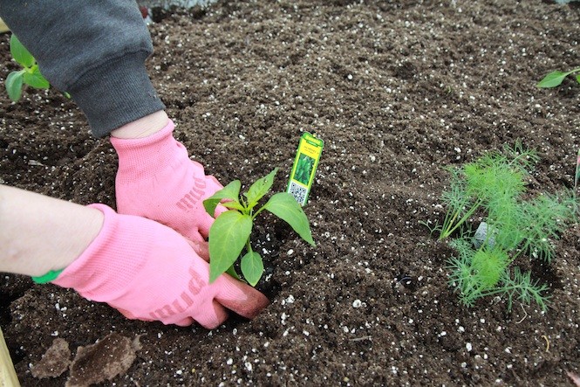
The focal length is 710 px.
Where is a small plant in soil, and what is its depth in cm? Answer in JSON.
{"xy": [500, 226], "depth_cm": 75.8}
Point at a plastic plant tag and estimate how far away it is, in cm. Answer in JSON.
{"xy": [304, 167], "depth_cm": 75.1}
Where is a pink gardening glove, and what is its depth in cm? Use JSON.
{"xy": [154, 276], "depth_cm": 68.8}
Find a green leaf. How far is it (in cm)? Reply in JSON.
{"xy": [227, 240], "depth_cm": 66.0}
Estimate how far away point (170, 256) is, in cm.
69.6
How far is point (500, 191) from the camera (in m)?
0.747
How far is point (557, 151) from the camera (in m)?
0.901
